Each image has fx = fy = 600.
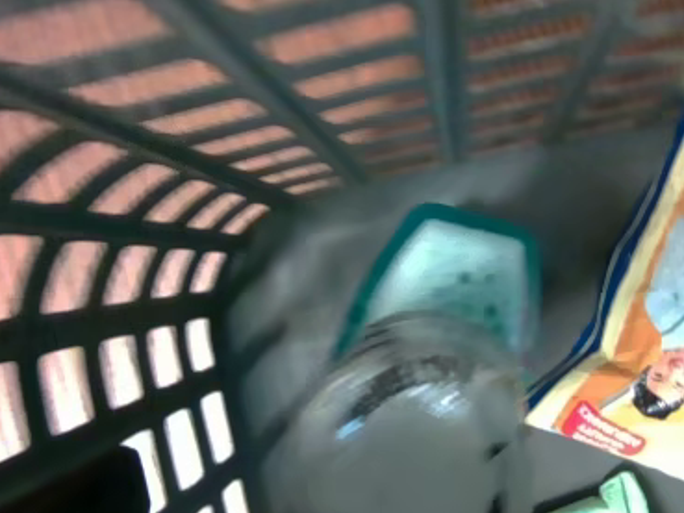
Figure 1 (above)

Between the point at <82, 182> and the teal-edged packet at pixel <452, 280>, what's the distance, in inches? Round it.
Roughly 4 inches

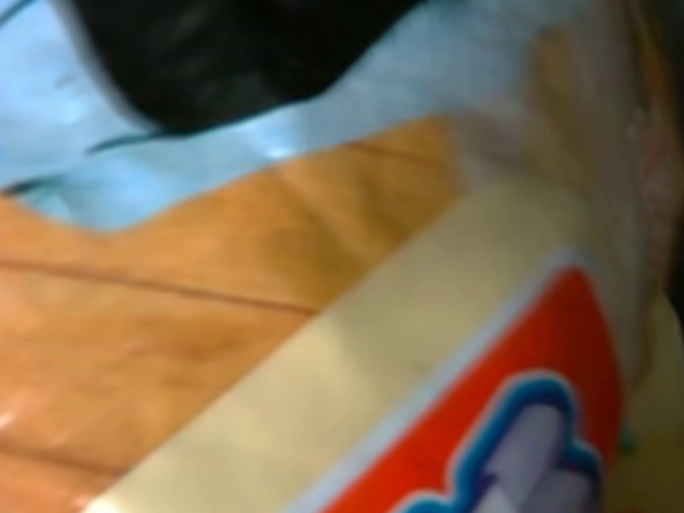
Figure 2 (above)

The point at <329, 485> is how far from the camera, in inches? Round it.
Roughly 2 inches

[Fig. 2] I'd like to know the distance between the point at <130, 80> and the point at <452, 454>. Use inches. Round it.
Roughly 2 inches

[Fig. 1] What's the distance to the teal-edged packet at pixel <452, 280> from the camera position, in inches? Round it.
Roughly 4 inches

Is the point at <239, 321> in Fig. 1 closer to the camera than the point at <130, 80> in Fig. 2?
Nope

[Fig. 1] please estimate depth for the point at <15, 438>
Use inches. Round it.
Roughly 6 inches

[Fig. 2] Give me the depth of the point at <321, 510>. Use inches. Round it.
Roughly 2 inches

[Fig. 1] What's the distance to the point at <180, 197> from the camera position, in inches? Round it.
Roughly 7 inches

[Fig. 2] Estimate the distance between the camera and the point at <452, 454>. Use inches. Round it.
Roughly 2 inches

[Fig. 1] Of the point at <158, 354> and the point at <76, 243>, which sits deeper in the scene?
The point at <158, 354>

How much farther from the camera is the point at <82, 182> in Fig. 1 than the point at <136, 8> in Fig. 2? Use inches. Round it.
3 inches

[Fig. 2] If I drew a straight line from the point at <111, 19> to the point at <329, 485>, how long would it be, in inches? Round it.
Roughly 2 inches

